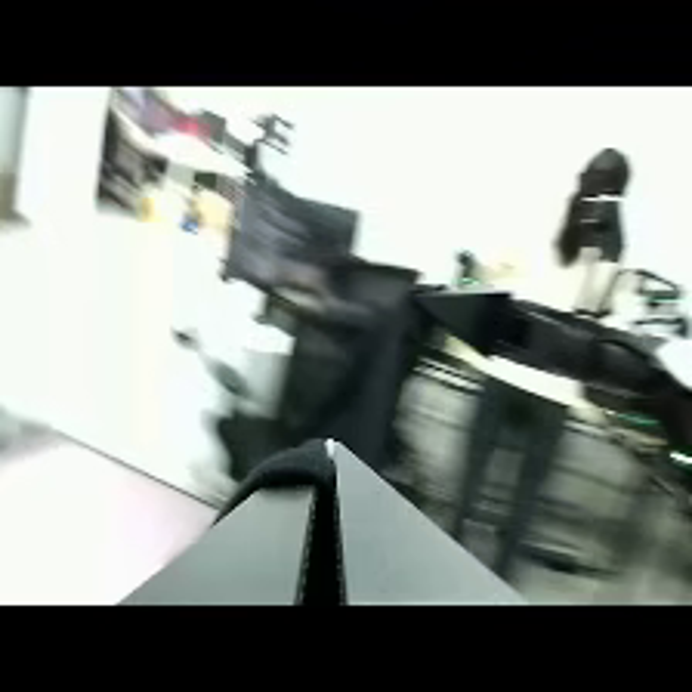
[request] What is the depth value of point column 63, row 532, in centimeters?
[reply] 114.1 cm
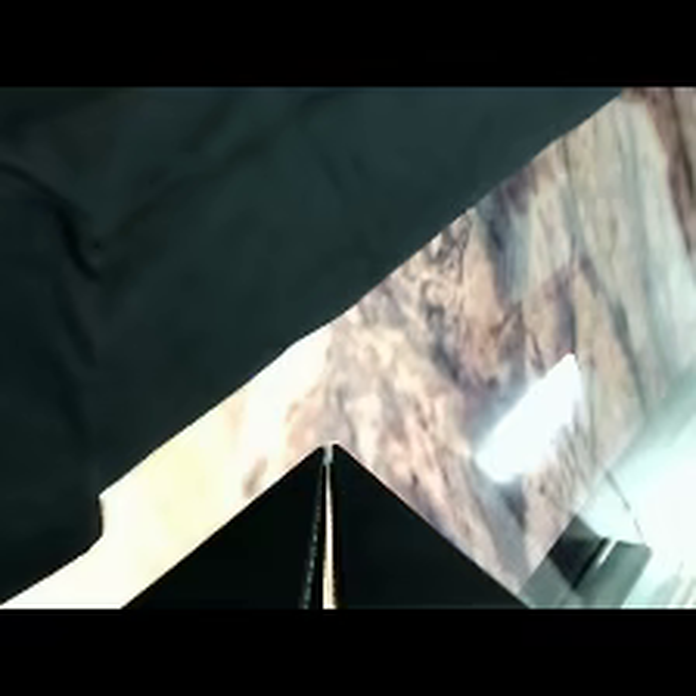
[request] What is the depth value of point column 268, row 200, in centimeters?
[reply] 29.3 cm
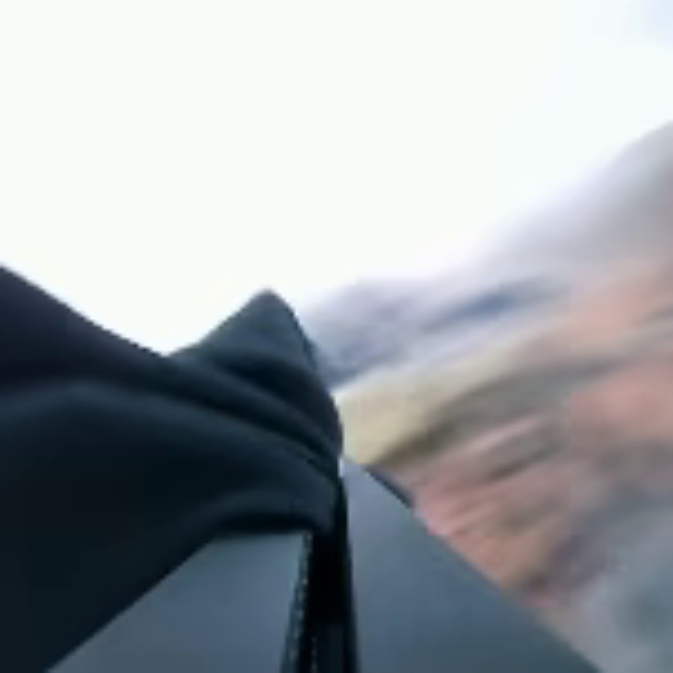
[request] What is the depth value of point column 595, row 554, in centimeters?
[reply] 63.0 cm
